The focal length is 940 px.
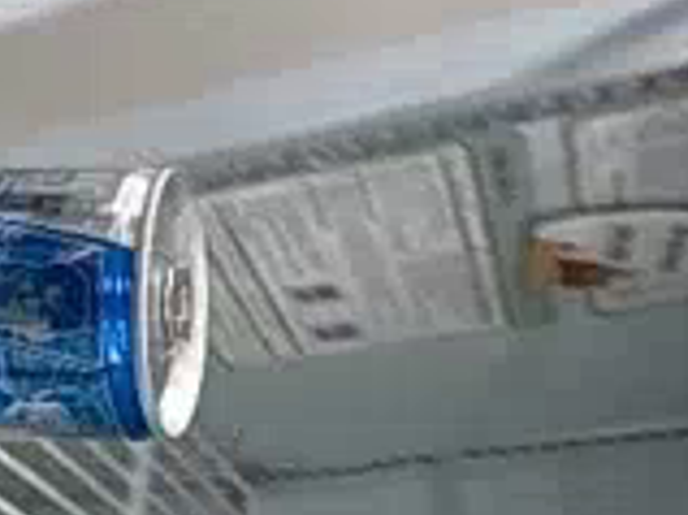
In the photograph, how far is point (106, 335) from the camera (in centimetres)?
16.8

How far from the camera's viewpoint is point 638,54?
0.33 meters

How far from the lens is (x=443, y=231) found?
1.314 feet

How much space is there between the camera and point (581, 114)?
34.8 cm

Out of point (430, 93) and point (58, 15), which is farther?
point (430, 93)

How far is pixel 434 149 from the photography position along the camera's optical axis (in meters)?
0.36

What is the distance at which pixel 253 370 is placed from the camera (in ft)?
1.60

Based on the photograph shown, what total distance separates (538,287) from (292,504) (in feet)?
0.83

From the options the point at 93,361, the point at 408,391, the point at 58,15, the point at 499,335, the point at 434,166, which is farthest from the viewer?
the point at 408,391

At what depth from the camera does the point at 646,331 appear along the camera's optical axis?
470 mm

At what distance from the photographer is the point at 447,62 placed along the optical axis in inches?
12.76

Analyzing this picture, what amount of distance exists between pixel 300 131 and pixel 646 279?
0.17m

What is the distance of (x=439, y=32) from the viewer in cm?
31.4

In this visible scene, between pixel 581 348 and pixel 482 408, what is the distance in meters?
0.07

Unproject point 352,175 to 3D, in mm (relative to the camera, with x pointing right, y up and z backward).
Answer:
(2, 32, -369)

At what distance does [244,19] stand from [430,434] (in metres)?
0.32

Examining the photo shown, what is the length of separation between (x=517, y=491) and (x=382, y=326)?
188mm

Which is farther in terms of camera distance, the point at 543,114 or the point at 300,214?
the point at 300,214

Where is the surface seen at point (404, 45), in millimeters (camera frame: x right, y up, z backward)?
(19, 70, -317)

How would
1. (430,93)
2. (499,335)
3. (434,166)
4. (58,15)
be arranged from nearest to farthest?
(58,15) < (430,93) < (434,166) < (499,335)

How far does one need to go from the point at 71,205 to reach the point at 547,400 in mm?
395

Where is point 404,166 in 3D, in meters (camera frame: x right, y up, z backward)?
(0.022, 0.035, -0.367)

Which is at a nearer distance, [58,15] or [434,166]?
[58,15]
